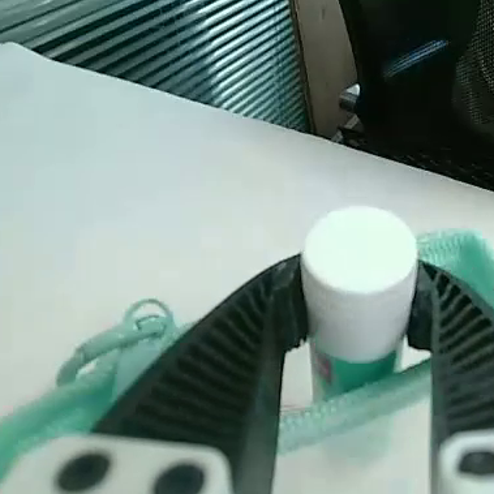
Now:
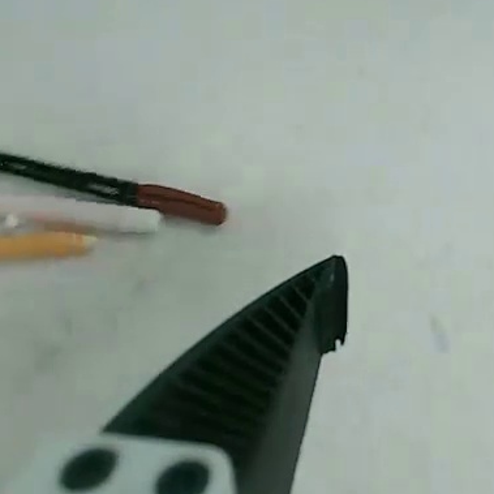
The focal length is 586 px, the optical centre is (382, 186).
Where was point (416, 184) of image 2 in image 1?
out of view
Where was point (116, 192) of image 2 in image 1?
hidden
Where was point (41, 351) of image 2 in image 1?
out of view
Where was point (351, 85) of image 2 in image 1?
hidden
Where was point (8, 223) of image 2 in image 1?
hidden
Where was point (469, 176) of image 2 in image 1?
out of view
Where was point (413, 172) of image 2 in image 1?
out of view
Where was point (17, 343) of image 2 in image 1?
out of view
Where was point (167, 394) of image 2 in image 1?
on the gripper
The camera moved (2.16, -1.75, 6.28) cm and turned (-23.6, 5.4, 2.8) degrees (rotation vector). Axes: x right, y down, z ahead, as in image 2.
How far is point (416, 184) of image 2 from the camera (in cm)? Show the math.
Match in image 1: out of view, so can't triangulate
Depth ~ 30.9 cm
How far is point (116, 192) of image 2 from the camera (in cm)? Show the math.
Match in image 1: hidden, so can't triangulate
Depth ~ 27.6 cm
